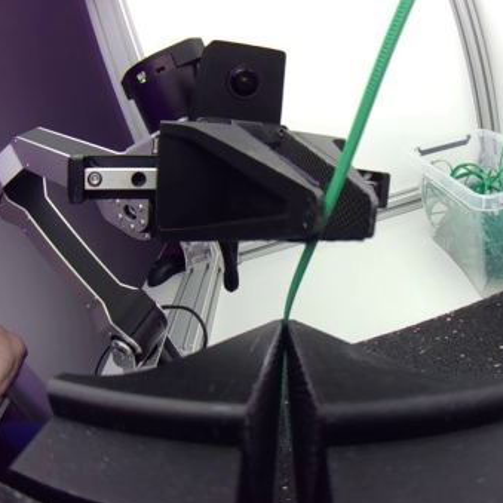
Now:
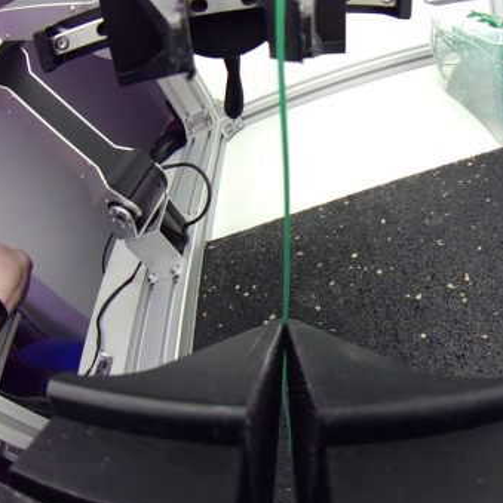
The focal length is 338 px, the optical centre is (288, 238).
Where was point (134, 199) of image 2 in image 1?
[135, 337]
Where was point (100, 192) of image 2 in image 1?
[103, 324]
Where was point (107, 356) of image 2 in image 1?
hidden
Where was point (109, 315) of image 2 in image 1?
hidden
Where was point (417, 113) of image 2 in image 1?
[404, 263]
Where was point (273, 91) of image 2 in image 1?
hidden
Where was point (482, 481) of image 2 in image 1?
on the gripper
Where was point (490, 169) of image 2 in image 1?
[467, 324]
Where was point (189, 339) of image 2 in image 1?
hidden
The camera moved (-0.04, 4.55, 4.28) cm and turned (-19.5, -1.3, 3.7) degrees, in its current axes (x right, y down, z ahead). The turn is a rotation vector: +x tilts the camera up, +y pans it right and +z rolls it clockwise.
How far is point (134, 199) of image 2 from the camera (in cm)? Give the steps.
Match in image 1: (135, 337)
Lens distortion: too large to triangulate
Depth ≈ 34.2 cm
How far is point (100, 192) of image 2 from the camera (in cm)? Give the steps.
Match in image 1: (103, 324)
Lens distortion: too large to triangulate
Depth ≈ 33.3 cm
